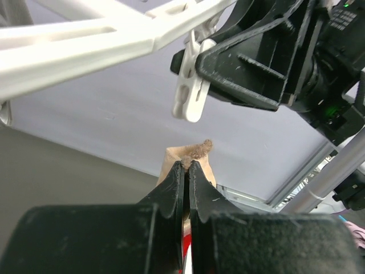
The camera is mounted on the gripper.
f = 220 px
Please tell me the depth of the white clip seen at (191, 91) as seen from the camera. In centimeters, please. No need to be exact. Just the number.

14

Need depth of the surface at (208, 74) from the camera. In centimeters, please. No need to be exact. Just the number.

14

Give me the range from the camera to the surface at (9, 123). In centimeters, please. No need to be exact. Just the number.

67

